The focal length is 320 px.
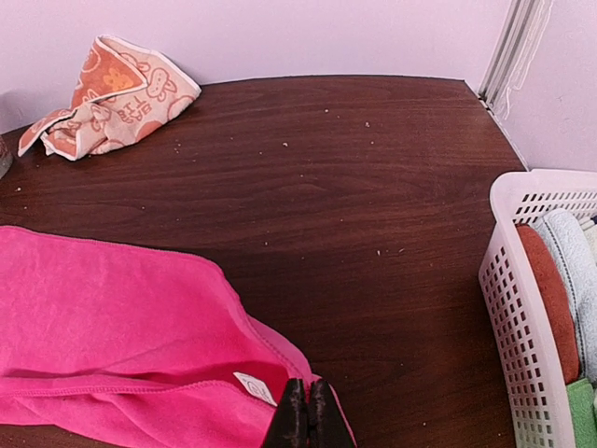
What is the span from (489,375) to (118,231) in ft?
1.302

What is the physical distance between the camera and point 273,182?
1.118ft

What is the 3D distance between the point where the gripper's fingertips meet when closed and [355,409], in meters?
0.160

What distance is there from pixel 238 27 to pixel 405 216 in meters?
0.341

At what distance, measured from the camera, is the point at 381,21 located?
39.2 centimetres

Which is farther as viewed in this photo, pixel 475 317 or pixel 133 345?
pixel 475 317

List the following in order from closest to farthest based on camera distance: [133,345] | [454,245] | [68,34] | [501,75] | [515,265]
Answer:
1. [515,265]
2. [133,345]
3. [454,245]
4. [68,34]
5. [501,75]

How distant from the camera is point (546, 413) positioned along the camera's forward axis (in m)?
0.138

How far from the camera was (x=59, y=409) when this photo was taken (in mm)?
187

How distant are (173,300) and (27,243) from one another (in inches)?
8.95

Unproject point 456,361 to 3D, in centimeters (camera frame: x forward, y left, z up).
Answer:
(23.4, -13.3, -12.1)

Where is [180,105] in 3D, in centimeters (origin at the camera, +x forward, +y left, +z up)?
(39.8, 17.1, 16.3)

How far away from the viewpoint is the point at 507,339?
206 mm

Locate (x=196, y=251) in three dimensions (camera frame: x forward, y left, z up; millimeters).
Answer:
(294, 103, -29)

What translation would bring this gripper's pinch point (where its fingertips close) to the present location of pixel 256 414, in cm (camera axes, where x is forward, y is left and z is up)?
(10.8, 3.5, -8.6)

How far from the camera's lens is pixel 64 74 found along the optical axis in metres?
0.381

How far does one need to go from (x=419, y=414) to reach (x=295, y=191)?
0.246 metres

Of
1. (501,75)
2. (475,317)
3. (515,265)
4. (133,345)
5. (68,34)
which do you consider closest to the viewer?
(515,265)

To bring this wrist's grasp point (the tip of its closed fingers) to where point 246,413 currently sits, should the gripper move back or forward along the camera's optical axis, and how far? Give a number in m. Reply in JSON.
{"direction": "forward", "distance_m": 0.109}

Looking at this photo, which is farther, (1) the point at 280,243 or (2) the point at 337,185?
(2) the point at 337,185

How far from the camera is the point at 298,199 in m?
0.328

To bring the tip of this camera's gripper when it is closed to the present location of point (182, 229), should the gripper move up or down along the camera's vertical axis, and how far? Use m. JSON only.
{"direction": "up", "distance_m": 0.047}

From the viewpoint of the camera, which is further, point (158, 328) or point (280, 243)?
point (280, 243)

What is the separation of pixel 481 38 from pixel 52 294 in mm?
693

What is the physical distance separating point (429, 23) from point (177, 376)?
0.545m

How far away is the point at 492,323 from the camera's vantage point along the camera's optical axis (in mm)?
240

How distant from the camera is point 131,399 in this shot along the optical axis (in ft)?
0.651
